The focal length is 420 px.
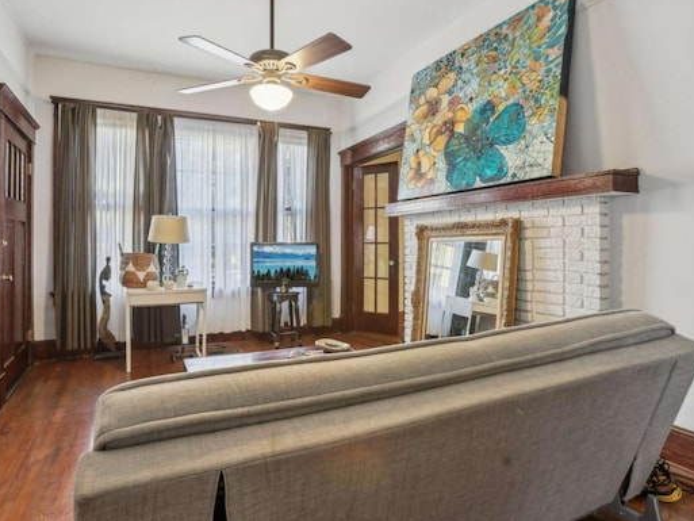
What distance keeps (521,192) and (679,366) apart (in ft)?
5.59

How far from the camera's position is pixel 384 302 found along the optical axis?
18.0ft

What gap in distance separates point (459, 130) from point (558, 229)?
1.13 m

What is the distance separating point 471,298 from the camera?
335 cm

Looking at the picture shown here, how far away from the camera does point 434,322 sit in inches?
146

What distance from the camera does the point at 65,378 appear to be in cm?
350

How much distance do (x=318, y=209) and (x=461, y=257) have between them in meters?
2.34

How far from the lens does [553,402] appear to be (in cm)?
109

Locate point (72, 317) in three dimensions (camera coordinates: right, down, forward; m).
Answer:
(-2.76, 0.57, 3.99)

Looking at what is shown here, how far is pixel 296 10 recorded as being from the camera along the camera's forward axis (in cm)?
331

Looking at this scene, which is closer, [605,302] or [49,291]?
[605,302]

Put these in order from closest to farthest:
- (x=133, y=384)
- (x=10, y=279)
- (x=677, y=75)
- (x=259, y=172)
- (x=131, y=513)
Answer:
(x=131, y=513) → (x=133, y=384) → (x=677, y=75) → (x=10, y=279) → (x=259, y=172)

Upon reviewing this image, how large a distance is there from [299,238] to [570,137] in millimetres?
3214

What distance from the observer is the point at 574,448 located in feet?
4.04

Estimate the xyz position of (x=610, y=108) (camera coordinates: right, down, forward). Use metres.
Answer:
(1.54, -0.89, 2.58)

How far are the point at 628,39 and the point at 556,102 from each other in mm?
448

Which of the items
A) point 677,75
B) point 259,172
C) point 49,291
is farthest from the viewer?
point 259,172

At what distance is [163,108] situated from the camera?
14.4 feet

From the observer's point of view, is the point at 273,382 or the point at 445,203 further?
the point at 445,203

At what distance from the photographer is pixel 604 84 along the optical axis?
103 inches

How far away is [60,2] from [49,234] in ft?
7.03

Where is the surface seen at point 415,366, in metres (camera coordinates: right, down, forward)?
(0.16, 0.25, 1.02)

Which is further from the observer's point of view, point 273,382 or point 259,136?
point 259,136
